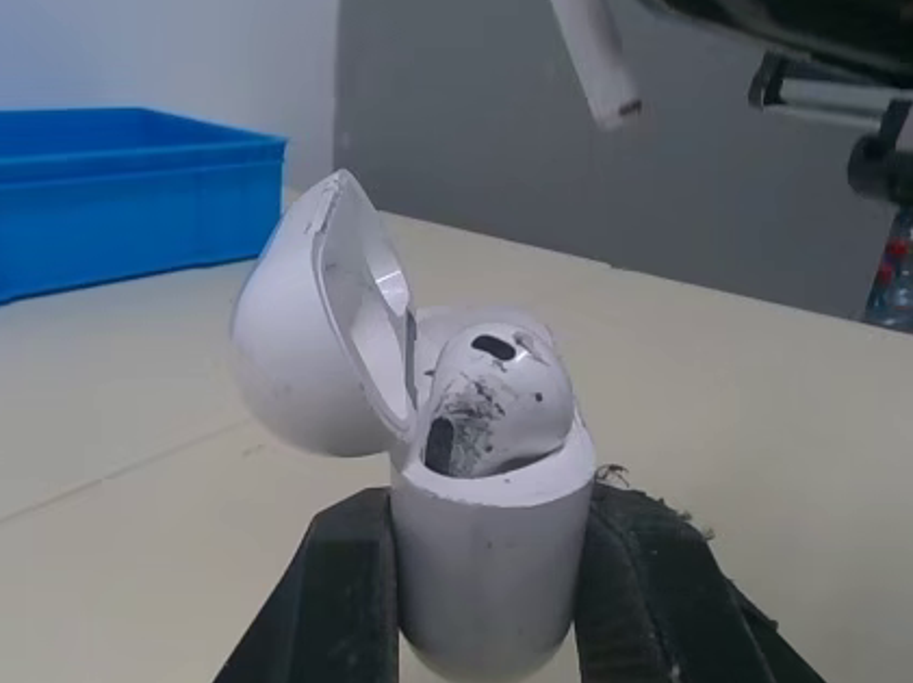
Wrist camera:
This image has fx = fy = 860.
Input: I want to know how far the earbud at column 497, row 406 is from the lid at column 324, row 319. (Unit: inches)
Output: Estimated: 0.7 in.
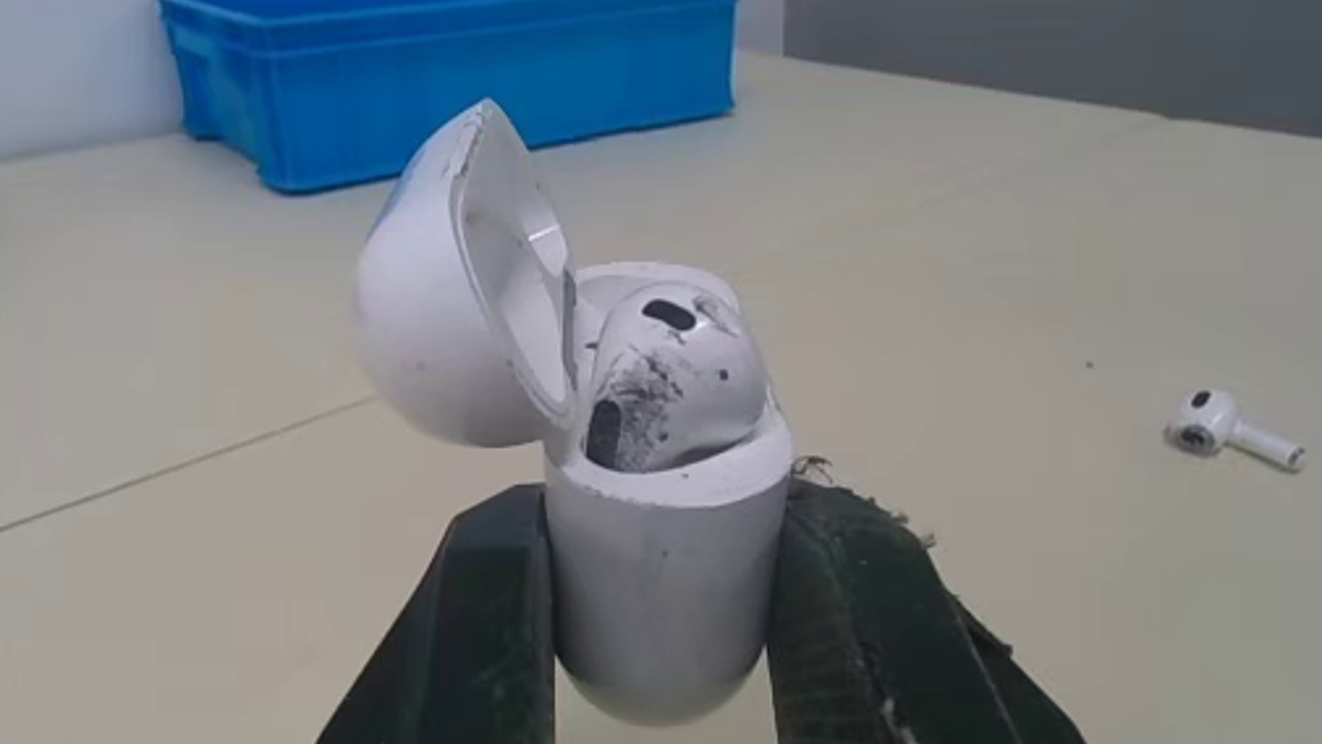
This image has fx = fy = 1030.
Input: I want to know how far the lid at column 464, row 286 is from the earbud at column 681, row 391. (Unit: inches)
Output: Estimated: 0.8 in.
